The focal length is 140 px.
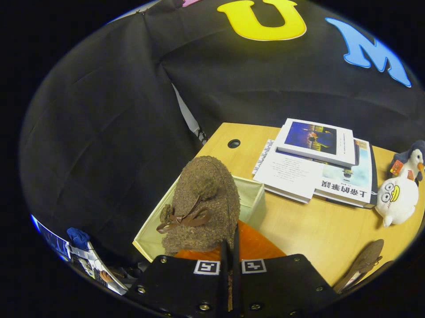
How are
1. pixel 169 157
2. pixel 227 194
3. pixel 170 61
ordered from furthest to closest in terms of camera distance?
pixel 169 157
pixel 170 61
pixel 227 194

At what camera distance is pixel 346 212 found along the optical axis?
239mm

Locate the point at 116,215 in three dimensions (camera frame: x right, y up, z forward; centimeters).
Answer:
(-63.0, -39.4, 71.2)

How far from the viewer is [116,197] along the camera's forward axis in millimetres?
715

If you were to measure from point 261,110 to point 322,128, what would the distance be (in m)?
0.319

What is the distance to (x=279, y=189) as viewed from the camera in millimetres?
327

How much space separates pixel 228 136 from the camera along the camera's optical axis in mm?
683

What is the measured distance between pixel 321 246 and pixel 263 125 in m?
0.638

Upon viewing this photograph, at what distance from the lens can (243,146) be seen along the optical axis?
593mm

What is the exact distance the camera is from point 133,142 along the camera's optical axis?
739mm

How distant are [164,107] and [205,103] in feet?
0.824

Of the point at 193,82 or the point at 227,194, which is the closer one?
the point at 227,194

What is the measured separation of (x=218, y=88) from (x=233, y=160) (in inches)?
16.41

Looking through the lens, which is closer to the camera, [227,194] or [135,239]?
[227,194]

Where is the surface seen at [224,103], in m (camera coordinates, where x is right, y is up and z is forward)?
(0.055, 0.329, 0.705)

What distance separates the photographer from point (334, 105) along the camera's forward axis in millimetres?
371

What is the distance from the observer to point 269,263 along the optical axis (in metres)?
0.054
